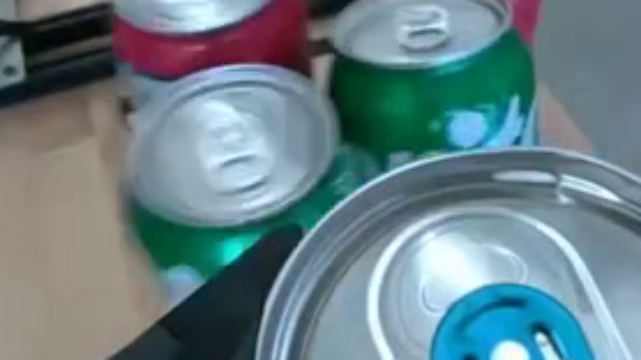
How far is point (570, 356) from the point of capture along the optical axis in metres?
0.072

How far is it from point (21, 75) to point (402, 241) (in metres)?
0.565

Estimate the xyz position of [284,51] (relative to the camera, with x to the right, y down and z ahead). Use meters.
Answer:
(-0.011, -0.040, 0.236)

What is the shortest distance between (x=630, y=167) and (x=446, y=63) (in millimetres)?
1412

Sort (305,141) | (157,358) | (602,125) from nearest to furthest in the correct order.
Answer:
(157,358)
(305,141)
(602,125)

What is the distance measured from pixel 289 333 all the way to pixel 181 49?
161mm

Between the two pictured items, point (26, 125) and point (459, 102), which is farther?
point (26, 125)

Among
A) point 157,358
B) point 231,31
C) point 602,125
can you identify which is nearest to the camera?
point 157,358

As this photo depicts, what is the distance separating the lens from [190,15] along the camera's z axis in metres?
0.232

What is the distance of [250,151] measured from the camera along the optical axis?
187 mm

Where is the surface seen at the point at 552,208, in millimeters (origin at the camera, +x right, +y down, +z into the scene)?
(26, 3, 83)

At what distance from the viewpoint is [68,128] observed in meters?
0.581

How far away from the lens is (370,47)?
210mm

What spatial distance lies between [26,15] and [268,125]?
1.771 feet

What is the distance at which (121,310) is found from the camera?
18.86 inches

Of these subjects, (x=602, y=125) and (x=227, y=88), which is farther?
(x=602, y=125)

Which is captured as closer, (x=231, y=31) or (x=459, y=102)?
(x=459, y=102)

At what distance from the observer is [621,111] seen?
1570mm

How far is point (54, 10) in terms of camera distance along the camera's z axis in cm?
66.1

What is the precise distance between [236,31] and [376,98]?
5.2 centimetres

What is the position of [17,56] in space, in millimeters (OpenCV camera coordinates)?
(-230, -95, 600)

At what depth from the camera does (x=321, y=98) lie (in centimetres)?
19.4

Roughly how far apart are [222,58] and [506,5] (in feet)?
0.280
